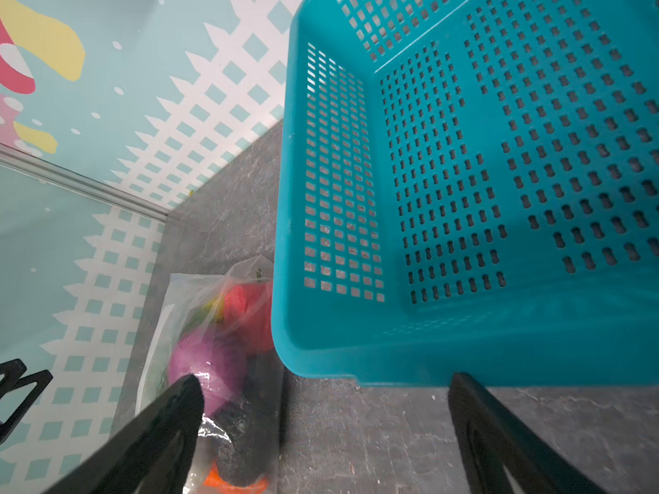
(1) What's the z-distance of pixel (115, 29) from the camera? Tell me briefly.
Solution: Pixel (115, 29) appears at a camera distance of 15.5 inches.
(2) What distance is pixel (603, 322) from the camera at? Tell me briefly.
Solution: In camera coordinates, pixel (603, 322) has a depth of 3.1 inches.
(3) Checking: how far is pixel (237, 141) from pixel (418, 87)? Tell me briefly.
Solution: The vector from pixel (237, 141) to pixel (418, 87) has a length of 17.0 inches.
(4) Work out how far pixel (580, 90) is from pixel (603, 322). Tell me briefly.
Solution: Going straight from pixel (580, 90) to pixel (603, 322) covers 7.2 inches.
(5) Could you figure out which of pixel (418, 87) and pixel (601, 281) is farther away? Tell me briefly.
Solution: Of pixel (418, 87) and pixel (601, 281), the camera is farther from pixel (418, 87).
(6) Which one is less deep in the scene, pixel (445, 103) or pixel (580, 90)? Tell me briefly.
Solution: Of the two, pixel (445, 103) and pixel (580, 90), the one nearest the camera is pixel (580, 90).
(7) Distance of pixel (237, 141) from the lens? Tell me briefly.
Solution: The z-distance from the camera to pixel (237, 141) is 23.2 inches.
